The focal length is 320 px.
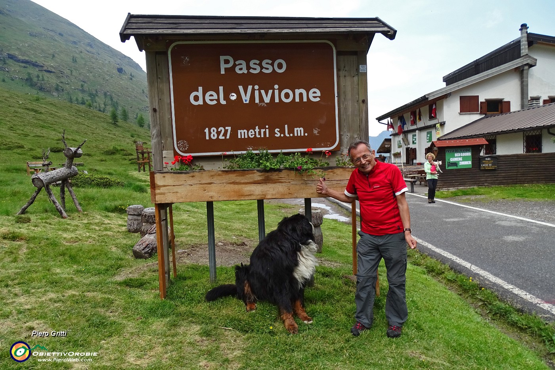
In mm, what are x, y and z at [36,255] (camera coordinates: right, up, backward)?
(-4103, -1194, -5379)

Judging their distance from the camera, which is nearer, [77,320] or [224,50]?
[77,320]

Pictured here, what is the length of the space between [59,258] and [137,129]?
82.3m

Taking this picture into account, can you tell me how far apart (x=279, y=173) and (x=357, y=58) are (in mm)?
1998

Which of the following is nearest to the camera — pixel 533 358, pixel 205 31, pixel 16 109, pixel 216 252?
pixel 533 358

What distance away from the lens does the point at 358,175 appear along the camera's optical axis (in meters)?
3.67

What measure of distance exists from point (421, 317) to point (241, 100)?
3463 millimetres

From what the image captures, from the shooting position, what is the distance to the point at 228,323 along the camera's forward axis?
11.6 feet

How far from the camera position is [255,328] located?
3.43 m

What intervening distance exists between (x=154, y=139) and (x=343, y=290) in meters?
3.29

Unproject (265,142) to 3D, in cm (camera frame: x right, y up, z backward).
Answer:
(-16, 57, -428)

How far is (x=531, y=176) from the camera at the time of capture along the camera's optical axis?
16.1 m

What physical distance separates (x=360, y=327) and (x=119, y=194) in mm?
11147

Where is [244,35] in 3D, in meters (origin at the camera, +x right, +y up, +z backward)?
(-0.44, 1.95, -4.13)

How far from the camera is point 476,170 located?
1625 centimetres

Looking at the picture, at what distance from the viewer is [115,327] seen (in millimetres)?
3371

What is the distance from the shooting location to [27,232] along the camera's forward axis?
6211 millimetres

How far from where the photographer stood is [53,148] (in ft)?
113

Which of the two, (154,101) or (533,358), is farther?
(154,101)

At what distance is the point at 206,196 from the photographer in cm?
398

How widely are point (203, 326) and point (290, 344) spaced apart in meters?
0.98

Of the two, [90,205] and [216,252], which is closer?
[216,252]

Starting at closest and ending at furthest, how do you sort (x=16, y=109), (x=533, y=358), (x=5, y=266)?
(x=533, y=358) < (x=5, y=266) < (x=16, y=109)
